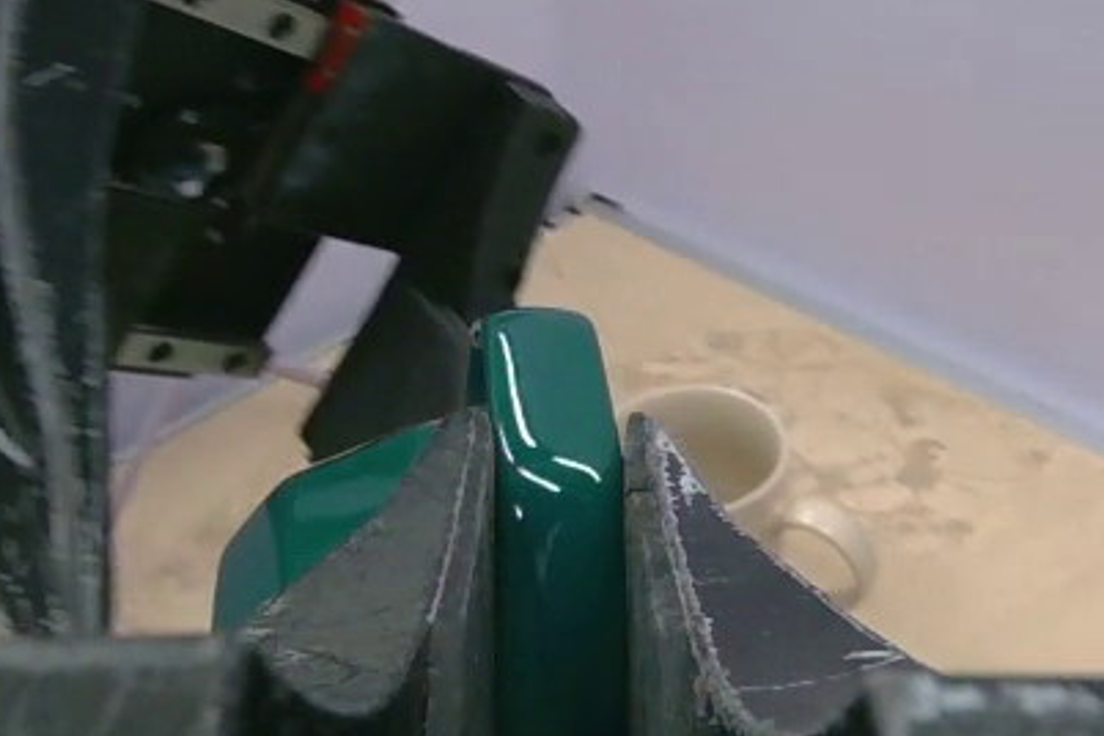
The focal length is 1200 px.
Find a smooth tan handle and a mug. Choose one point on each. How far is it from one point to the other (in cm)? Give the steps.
Smooth tan handle: at (808, 514), depth ~ 53.5 cm
Mug: at (729, 432), depth ~ 58.5 cm
Difference across the image ~ 4.3 cm
Depth difference = 58.5 - 53.5 = 5.0 cm
Straight-line distance = sqrt(difference across the image**2 + depth difference**2) = sqrt(4.3**2 + 5.0**2) = 6.6 cm
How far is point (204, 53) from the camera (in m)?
0.234
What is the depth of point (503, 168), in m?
0.262
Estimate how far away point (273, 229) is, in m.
0.270
